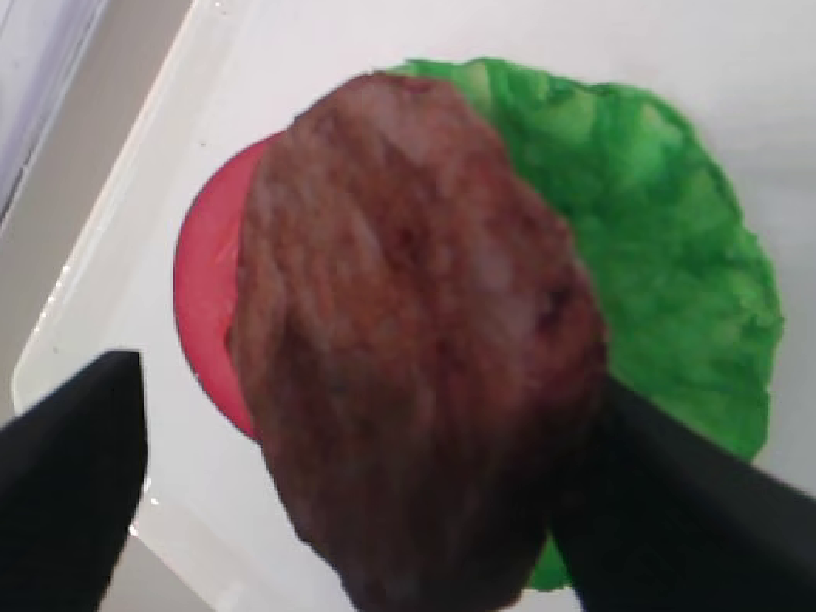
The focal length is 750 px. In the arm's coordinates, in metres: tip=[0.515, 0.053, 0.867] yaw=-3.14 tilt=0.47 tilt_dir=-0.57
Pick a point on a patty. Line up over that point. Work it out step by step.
Patty: pixel (422, 362)
Where the gripper would land: (338, 398)
Offset right in the picture ≈ 0.019 m
Offset up in the picture ≈ 0.014 m
Picture right, in the arm's axes = (cos(yaw), sin(yaw)) = (cos(-3.14), sin(-3.14)) = (-1.000, -0.002)
Picture up, in the arm's axes = (-sin(yaw), cos(yaw)) = (0.002, -1.000)
Move = offset right × picture right + offset up × picture up = 0.019 × (-1.000, -0.002) + 0.014 × (0.002, -1.000) = (-0.019, -0.014) m
Goal = tip + move = (0.515, 0.053) + (-0.019, -0.014) = (0.496, 0.039) m
Distance to move = √((-0.019)² + (-0.014)²) = 0.024 m
Already lined up (within 0.02 m)? 0.024 ≥ 0.02, so no
